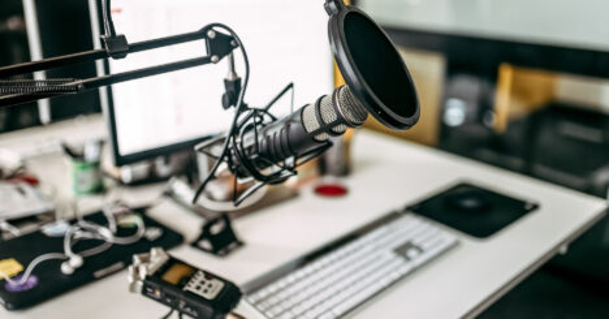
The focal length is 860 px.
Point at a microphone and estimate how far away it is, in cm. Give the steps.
Pixel: (302, 129)
Edges: (233, 163), (361, 103)
Size in pixels = √((361 - 233)² + (163 - 103)²) = 141 px
Actual size ≈ 19.3 cm
Distance = focal length · actual size / size in pixels = 860 · 19.3 / 141 = 117.7 cm
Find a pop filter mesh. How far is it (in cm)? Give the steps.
Pixel: (379, 65)
Edges: (349, 12), (410, 116)
Size in pixels = √((410 - 349)² + (116 - 12)²) = 121 px
Actual size ≈ 15.3 cm
Distance = focal length · actual size / size in pixels = 860 · 15.3 / 121 = 108.7 cm
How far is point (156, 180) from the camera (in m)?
1.675
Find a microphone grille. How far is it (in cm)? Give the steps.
Pixel: (335, 113)
Edges: (303, 124), (361, 104)
Size in pixels = √((361 - 303)² + (124 - 104)²) = 61 px
Actual size ≈ 7.8 cm
Distance = focal length · actual size / size in pixels = 860 · 7.8 / 61 = 110.0 cm
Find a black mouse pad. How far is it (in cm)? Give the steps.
Pixel: (473, 210)
Edges: (407, 207), (534, 210)
Size in pixels = √((534 - 407)² + (210 - 207)²) = 127 px
Actual size ≈ 22.8 cm
Distance = focal length · actual size / size in pixels = 860 · 22.8 / 127 = 154.4 cm
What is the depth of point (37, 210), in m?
1.508
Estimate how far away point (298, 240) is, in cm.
144.6
